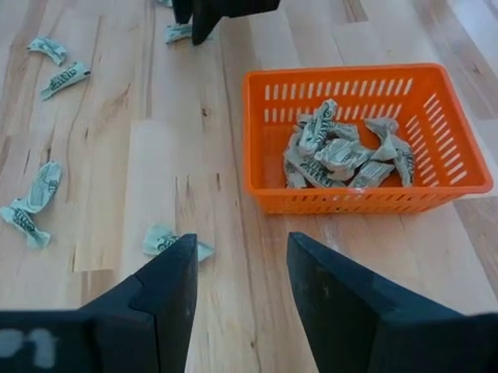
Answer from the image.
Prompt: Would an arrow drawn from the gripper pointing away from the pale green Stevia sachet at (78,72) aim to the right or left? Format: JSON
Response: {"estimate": "right"}

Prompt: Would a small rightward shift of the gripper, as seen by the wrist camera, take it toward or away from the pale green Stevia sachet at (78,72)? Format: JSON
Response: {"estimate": "away from"}

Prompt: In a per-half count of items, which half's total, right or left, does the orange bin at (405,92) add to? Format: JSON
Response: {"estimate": "right"}

